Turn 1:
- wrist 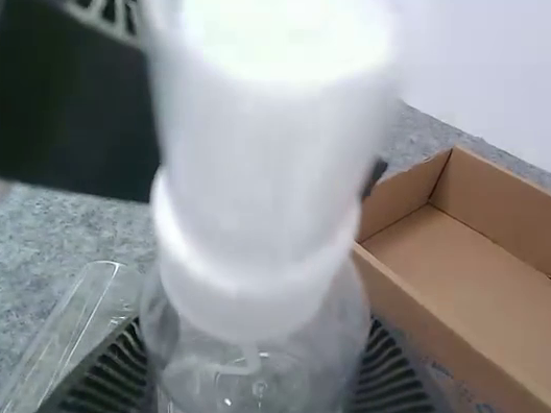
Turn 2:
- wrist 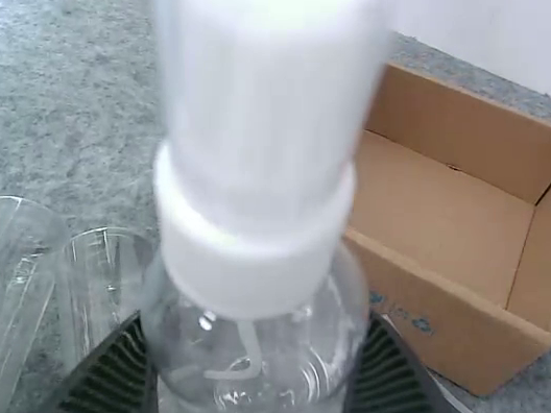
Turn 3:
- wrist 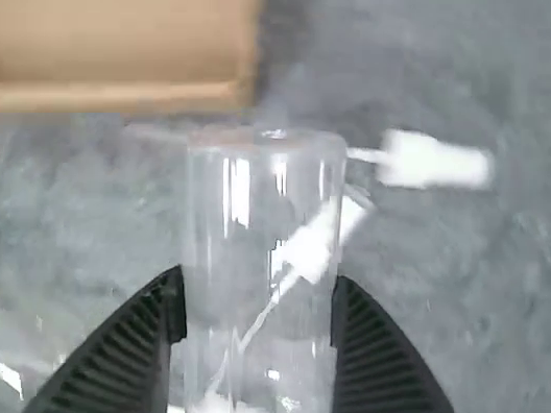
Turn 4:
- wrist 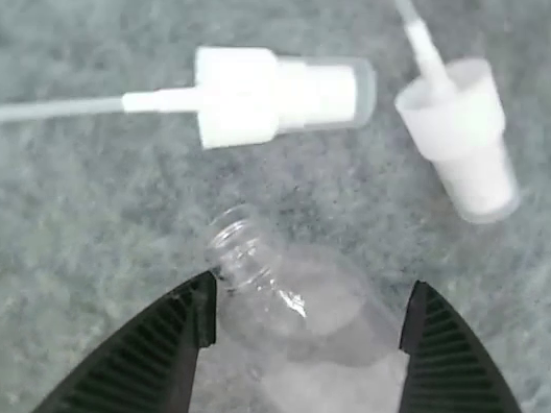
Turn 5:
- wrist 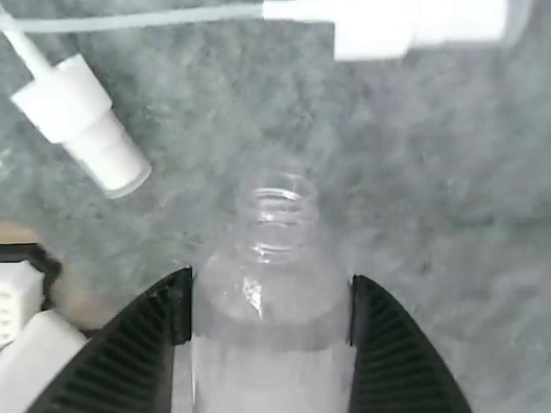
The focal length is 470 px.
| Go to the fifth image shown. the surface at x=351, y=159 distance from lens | 151 mm |
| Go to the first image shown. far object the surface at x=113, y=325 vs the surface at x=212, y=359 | The surface at x=113, y=325 |
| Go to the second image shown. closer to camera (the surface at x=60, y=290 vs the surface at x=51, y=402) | The surface at x=51, y=402 |
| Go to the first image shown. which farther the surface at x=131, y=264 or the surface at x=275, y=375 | The surface at x=131, y=264 |
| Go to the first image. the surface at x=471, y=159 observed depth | 318 mm |
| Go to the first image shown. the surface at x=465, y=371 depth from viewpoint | 202 mm |
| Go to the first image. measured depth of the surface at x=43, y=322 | 231 mm |
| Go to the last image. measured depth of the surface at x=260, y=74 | 142 mm |
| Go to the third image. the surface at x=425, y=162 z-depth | 193 mm |
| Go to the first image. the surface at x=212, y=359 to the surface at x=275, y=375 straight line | 13 mm |
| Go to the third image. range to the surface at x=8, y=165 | 223 mm |
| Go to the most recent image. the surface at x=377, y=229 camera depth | 163 mm |
